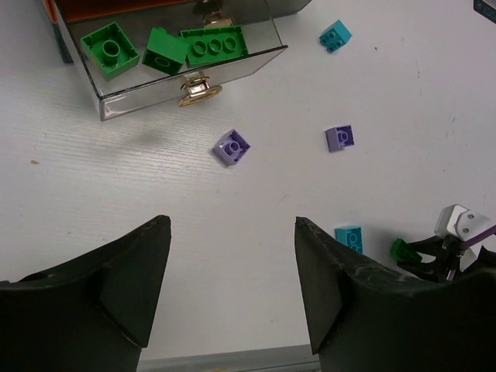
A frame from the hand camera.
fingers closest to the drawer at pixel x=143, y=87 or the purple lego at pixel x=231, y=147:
the drawer
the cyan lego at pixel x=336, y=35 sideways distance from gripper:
14.1 centimeters right
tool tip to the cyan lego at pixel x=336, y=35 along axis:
37.4 centimeters
